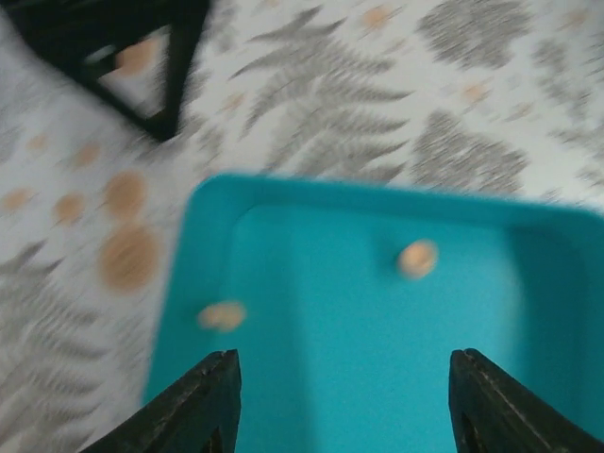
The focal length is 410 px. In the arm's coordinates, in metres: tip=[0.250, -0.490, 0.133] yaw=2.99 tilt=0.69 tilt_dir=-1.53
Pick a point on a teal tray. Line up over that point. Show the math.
Teal tray: pixel (352, 330)
Spot straight below the gripper: (382, 347)
Error right in the picture ~ -0.016 m
Error up in the picture ~ 0.009 m
Picture right, in the arm's axes = (cos(yaw), sin(yaw)) = (cos(2.99), sin(2.99)) = (-0.989, 0.151)
Picture up, in the arm's axes = (-sin(yaw), cos(yaw)) = (-0.151, -0.989)
Move = error right * picture right + error up * picture up = -0.016 * (-0.989, 0.151) + 0.009 * (-0.151, -0.989) = (0.014, -0.011) m
New position = tip + move = (0.250, -0.490) + (0.014, -0.011) = (0.264, -0.501) m
Length of the move = sqrt(0.014**2 + (-0.011)**2) = 0.018 m
Already lined up (within 0.02 m)? 0.018 < 0.02, so yes
